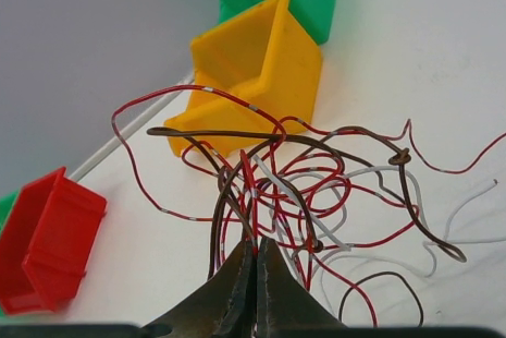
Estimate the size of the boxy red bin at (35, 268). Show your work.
True size ≈ 18.2 cm
Edge pixels: (16, 313), (74, 183)
Size in pixels = √((74 − 16)² + (313 − 183)²) = 142 px
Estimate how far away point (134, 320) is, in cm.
44.6
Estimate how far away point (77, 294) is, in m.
0.54
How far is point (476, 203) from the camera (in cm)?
28.1
